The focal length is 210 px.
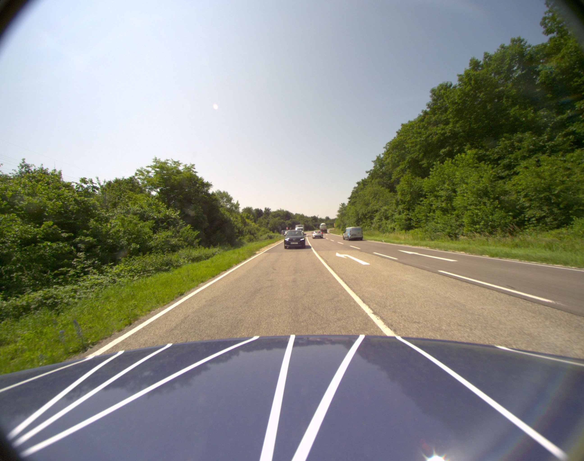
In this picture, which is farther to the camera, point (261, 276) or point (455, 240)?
point (455, 240)

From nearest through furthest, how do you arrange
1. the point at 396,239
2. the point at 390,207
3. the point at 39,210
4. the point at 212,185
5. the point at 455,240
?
the point at 39,210 → the point at 455,240 → the point at 212,185 → the point at 396,239 → the point at 390,207

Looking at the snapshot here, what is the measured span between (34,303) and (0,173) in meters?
15.3

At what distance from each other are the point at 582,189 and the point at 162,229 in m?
27.9

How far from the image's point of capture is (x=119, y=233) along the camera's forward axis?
8781 mm

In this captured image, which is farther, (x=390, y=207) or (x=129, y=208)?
(x=390, y=207)

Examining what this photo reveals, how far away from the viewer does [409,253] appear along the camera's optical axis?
12.7 m

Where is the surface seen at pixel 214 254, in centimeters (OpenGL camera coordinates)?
(-575, -162, -1506)

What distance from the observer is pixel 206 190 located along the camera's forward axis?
24.1 m

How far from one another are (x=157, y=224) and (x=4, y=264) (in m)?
9.09

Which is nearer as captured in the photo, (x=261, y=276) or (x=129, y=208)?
(x=261, y=276)

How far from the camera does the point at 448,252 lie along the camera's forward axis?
40.8 feet

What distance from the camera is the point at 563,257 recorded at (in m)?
8.20

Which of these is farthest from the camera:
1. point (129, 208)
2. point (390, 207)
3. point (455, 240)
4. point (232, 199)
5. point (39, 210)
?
point (232, 199)

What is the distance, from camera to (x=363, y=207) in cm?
4197

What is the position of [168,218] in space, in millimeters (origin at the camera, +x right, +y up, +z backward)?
(-9520, 1067, -15641)

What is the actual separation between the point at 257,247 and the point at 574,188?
22133 millimetres

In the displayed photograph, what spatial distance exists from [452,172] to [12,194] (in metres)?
27.2

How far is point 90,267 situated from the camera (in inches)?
314

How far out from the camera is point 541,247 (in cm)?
985

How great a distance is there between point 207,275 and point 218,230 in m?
17.2

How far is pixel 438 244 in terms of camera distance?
53.5 feet

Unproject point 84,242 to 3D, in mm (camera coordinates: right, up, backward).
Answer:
(-8189, -404, -8050)
